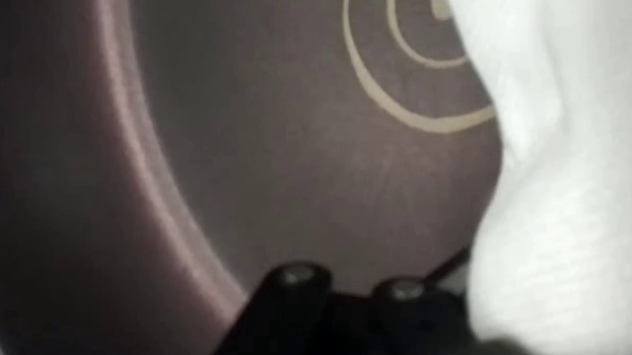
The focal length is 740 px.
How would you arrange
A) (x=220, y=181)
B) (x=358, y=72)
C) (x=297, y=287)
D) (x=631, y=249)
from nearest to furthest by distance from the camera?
(x=631, y=249) < (x=297, y=287) < (x=358, y=72) < (x=220, y=181)

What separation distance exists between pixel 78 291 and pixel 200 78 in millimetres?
81

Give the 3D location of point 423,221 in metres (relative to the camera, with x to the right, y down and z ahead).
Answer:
(0.029, 0.012, 0.201)

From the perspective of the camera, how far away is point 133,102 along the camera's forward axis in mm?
262

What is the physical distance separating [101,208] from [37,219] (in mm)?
20

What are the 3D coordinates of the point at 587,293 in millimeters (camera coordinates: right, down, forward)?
(38, 16, 102)

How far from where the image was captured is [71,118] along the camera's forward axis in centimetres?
26.4

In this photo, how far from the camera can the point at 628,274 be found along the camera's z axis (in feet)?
0.33

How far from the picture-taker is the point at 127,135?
264 millimetres

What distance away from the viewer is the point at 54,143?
0.26 meters

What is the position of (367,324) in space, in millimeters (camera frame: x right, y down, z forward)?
(9, 25, 125)

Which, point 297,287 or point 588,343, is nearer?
point 588,343

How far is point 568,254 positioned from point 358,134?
11.2 centimetres

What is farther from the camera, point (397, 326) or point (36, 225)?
point (36, 225)

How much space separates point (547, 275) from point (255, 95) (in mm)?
141

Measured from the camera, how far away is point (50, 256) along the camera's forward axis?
25.8 cm

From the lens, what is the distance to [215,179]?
0.813 ft

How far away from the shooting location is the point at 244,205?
24.2 cm

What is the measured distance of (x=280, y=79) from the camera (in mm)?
223

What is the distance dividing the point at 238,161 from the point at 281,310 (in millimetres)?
122

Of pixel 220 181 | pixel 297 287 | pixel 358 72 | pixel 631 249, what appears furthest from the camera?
pixel 220 181

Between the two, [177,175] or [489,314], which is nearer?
[489,314]

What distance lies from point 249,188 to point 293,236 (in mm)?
22
